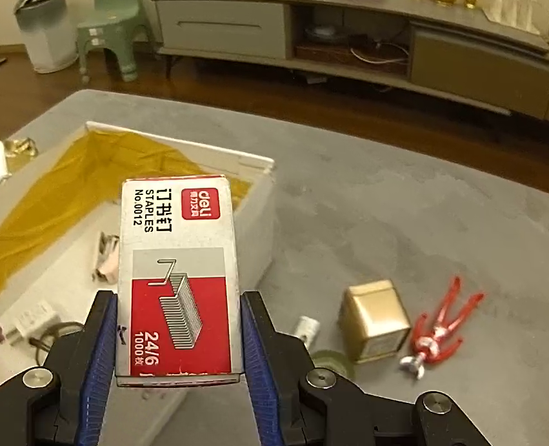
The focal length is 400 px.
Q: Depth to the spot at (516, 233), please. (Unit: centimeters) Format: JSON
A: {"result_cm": 44.2}
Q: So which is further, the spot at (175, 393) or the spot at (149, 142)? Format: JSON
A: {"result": "spot at (149, 142)"}
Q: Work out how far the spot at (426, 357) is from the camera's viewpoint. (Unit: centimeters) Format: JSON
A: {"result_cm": 32.1}
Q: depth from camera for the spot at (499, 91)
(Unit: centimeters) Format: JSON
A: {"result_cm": 124.5}
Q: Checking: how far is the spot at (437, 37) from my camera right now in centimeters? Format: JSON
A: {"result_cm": 121.8}
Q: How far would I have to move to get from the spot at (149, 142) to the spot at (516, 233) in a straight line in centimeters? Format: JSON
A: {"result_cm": 45.2}
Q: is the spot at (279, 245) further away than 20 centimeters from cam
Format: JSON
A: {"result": true}
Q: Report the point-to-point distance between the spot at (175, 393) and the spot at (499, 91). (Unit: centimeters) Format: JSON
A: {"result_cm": 146.2}
